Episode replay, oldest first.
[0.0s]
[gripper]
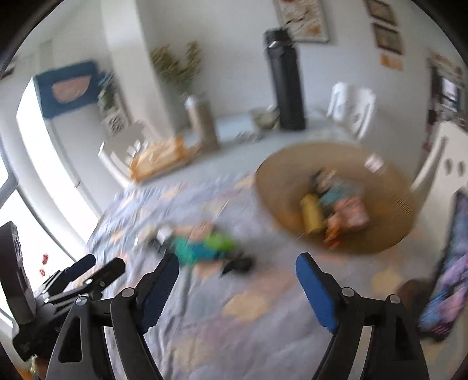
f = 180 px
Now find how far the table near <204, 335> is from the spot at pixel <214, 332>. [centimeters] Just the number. 1.5
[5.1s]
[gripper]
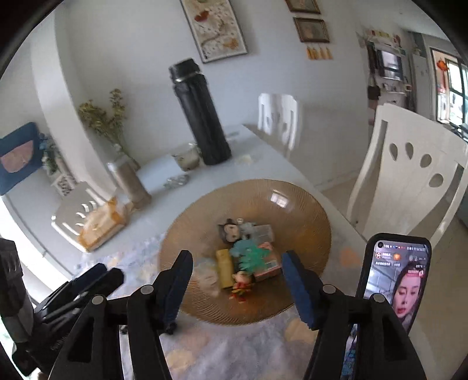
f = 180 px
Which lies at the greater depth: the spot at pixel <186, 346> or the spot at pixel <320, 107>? spot at pixel <320, 107>
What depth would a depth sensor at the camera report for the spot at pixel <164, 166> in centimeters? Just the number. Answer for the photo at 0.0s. 51.3
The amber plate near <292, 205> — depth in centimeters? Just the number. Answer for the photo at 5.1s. 30.1
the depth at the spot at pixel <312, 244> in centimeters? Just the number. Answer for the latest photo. 24.0
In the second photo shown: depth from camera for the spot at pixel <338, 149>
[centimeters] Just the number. 126.4
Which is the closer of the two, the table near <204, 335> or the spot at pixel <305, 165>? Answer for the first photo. table near <204, 335>
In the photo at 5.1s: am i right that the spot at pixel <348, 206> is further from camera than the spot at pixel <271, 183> Yes.
